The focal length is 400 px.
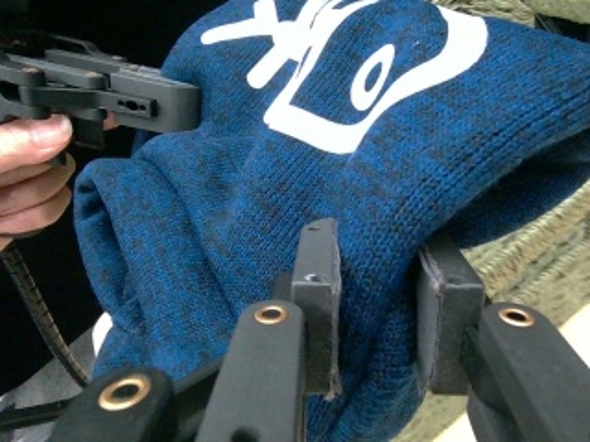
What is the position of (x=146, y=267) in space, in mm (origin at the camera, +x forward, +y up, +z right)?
(143, -16, -51)

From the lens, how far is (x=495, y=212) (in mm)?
98

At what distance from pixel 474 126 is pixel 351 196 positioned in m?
0.030

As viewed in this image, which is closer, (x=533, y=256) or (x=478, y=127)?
(x=478, y=127)

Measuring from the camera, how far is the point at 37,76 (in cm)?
17.4

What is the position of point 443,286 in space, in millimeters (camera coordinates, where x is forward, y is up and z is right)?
(69, -12, 26)

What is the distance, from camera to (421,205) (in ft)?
0.256

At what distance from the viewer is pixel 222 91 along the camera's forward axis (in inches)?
7.25

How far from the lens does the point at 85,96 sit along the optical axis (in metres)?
0.187

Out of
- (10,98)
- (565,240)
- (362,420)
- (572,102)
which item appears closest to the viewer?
(572,102)

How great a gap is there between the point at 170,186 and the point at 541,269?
0.643 feet

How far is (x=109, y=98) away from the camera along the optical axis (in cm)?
18.9

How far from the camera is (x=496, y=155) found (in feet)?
0.242

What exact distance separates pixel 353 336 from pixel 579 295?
233mm

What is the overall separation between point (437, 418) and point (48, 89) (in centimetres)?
26.2

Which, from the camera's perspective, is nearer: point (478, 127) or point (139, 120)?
point (478, 127)

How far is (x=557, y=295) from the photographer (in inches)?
8.94

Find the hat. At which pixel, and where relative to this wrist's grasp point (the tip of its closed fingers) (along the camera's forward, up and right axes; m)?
[373, 174], offset (-0.023, 0.017, -0.001)
